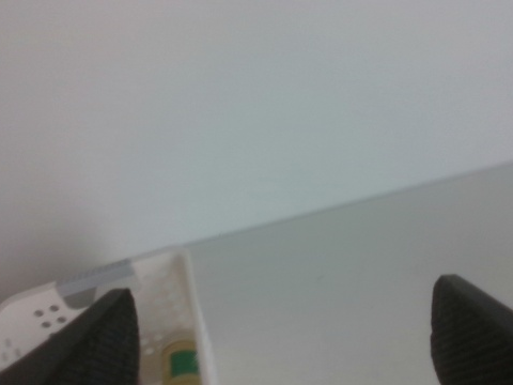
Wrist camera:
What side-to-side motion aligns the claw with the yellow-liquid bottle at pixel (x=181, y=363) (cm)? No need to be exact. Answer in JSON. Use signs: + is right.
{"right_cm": -9}

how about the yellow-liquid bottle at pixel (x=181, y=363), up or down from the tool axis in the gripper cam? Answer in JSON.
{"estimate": "down"}

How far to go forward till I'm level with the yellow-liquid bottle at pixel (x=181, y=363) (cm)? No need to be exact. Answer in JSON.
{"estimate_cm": 27}

